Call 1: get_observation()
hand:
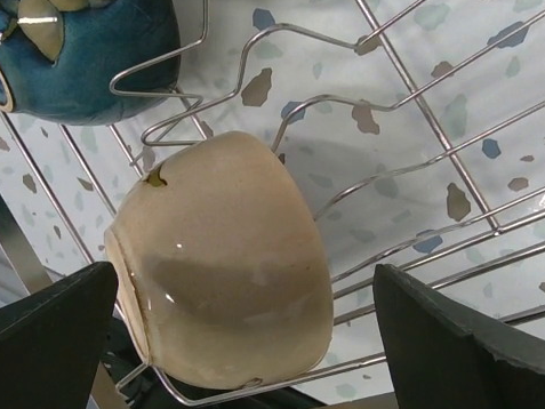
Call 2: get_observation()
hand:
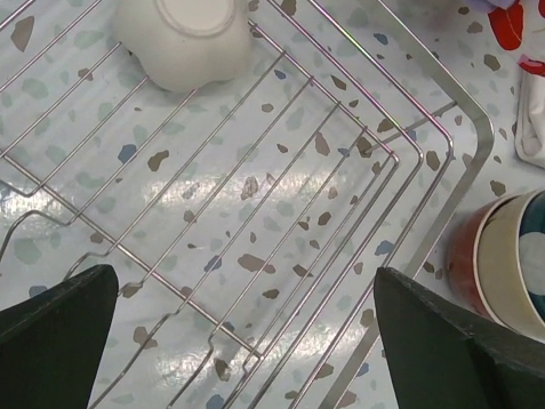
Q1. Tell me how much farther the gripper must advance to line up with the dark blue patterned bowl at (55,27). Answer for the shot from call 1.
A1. 8.1 centimetres

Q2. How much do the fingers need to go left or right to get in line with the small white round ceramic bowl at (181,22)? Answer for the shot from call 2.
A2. Left: 4.6 centimetres

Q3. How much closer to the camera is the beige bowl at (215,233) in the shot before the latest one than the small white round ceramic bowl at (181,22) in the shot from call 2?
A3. 12.4 centimetres

